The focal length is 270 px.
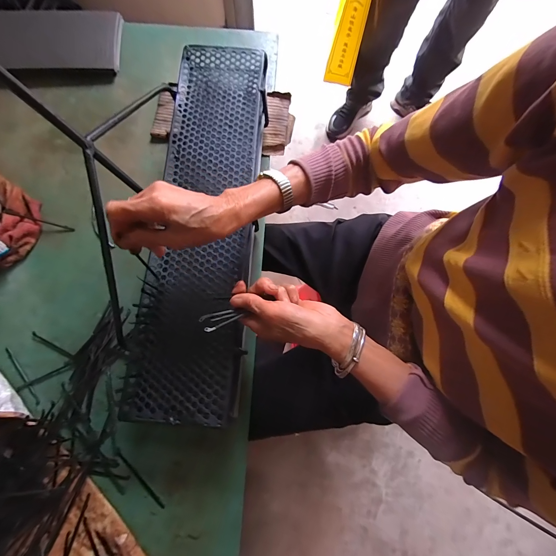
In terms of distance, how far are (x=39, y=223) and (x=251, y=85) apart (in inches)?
17.74

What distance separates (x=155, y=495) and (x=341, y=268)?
0.498m

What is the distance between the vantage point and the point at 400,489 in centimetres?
95.0

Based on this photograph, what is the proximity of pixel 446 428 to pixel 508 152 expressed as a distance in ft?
0.881

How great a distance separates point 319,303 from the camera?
0.323m

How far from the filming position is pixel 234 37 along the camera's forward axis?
23.87 inches

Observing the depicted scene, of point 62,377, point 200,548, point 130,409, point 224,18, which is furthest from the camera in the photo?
point 224,18

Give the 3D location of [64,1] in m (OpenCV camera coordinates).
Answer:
(-0.908, -1.173, 1.142)

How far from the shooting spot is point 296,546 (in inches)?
35.33

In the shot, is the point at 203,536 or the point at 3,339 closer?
the point at 203,536

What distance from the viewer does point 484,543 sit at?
949 millimetres

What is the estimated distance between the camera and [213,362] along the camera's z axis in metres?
0.363

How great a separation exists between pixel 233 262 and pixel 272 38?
1.819 feet

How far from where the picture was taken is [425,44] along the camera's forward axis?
1.005 m

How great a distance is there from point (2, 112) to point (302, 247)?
25.79 inches

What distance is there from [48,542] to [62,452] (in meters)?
0.114

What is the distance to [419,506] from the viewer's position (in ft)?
3.085

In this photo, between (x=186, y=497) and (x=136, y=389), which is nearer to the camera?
(x=136, y=389)

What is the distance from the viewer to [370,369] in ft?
0.963

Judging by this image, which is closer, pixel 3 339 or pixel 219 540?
pixel 219 540

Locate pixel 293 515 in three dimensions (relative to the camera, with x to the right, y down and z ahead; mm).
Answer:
(53, 813, 921)

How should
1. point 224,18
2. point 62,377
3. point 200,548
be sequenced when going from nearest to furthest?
point 200,548
point 62,377
point 224,18

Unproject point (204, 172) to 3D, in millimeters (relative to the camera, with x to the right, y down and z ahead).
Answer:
(-117, -169, 432)
